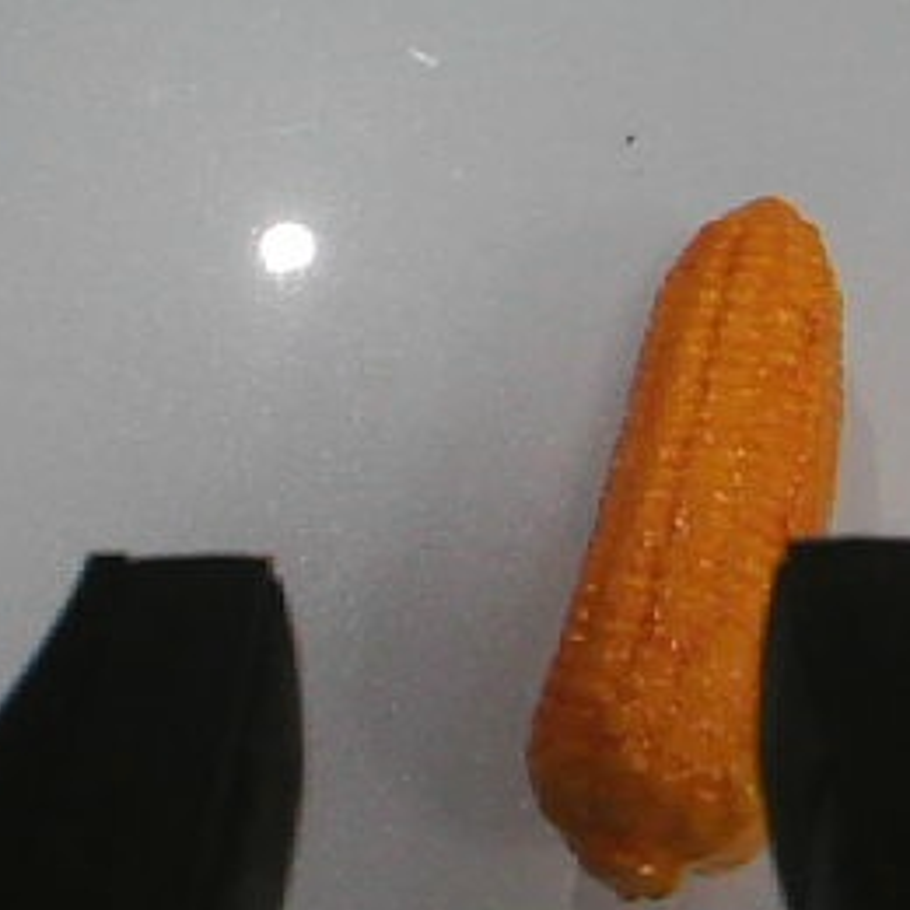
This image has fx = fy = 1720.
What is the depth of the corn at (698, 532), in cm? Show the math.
Actual size: about 13.5 cm
Opposite edges: (627, 893), (764, 200)
Apparent size = sqrt((764 - 627)^2 + (893 - 200)^2) = 706 px
Depth = focal length * actual size / apparent size = 1720 * 13.5 / 706 = 32.9 cm
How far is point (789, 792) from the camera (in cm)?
10.3
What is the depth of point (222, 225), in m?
0.39
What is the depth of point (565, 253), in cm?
37.8
